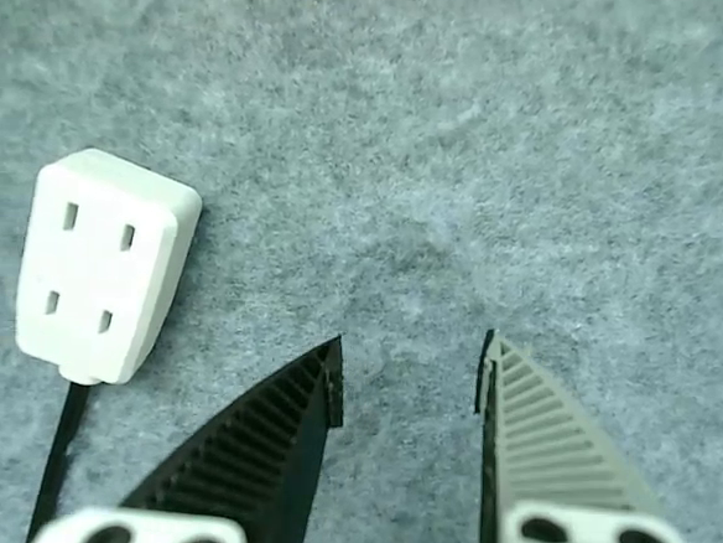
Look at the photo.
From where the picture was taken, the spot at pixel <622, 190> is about 138 mm away.
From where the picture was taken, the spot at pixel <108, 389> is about 156 mm away.
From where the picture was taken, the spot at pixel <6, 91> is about 132 mm away.
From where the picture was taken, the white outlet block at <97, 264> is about 123 mm away.
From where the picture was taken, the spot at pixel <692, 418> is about 158 mm away.
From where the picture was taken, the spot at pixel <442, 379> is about 155 mm away.
